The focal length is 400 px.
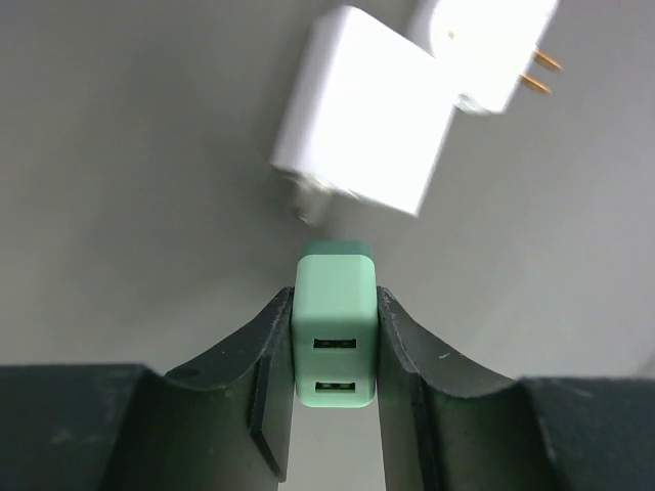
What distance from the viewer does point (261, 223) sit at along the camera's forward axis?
0.157 metres

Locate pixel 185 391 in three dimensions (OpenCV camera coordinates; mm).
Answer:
(-16, 16, 43)

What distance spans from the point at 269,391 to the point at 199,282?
0.244 ft

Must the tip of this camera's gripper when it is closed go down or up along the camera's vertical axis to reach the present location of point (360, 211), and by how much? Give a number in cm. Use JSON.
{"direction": "up", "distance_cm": 3.5}

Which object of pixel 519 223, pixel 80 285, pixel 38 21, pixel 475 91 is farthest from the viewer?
pixel 519 223

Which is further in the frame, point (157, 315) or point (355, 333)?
point (157, 315)

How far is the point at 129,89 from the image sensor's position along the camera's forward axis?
0.126 m

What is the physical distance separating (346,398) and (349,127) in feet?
0.281

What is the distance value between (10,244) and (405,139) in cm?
13.1

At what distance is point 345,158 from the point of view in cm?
13.0

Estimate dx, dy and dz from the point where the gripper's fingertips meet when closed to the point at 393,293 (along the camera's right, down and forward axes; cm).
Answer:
(2.9, 0.4, 4.7)

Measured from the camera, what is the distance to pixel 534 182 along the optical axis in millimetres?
225

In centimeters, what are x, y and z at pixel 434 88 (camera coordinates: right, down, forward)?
(3.6, -5.6, 14.1)

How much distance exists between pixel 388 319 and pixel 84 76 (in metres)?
0.116

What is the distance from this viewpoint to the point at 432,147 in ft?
0.477

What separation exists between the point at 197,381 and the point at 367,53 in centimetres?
10.8

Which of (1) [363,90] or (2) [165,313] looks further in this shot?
(2) [165,313]

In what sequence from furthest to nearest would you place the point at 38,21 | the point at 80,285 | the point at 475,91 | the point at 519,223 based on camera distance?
the point at 519,223, the point at 475,91, the point at 80,285, the point at 38,21

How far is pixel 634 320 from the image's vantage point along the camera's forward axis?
323 millimetres

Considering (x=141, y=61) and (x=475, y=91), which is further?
(x=475, y=91)

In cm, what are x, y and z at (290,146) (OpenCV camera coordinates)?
(-1.4, -3.3, 13.4)

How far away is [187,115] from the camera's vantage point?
5.33 inches

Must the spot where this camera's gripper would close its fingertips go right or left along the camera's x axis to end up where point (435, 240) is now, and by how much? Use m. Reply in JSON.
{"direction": "right", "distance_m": 0.051}

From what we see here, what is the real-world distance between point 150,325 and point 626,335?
0.358 m

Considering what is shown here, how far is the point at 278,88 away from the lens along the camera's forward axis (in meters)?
0.147

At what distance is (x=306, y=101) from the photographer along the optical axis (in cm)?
13.0

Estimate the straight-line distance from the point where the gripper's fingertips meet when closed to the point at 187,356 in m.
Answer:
0.063
